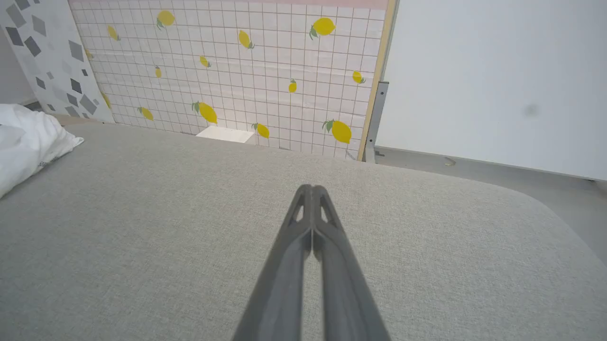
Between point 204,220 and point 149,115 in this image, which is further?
point 149,115

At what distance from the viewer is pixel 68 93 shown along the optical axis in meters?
1.16

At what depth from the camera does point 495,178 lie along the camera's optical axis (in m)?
1.07

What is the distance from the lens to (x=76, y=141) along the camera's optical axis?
17.46 inches

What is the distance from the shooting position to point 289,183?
0.36m

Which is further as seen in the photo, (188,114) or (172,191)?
(188,114)

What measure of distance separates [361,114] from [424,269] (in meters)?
0.71

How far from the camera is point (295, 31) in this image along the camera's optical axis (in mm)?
784

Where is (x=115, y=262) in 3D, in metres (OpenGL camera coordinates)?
(-0.197, -0.098, -0.238)

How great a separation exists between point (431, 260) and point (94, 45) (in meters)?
1.43

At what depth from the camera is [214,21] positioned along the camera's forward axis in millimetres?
821

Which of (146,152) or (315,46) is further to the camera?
(315,46)

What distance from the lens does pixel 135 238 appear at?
0.865ft

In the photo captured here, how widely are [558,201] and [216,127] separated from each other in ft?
5.01

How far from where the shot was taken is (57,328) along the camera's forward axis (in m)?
0.19

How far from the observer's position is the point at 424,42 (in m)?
0.86

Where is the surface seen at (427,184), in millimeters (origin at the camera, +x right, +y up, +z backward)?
(206, -25, -389)

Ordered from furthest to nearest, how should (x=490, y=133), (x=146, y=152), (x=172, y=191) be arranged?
1. (x=490, y=133)
2. (x=146, y=152)
3. (x=172, y=191)

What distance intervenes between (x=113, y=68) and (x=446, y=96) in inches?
56.75

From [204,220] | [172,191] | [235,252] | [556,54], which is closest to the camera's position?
[235,252]

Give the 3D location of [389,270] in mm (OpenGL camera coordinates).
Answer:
(91, -107, -246)

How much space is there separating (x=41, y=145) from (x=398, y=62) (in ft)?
3.44

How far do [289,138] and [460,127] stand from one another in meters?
0.73
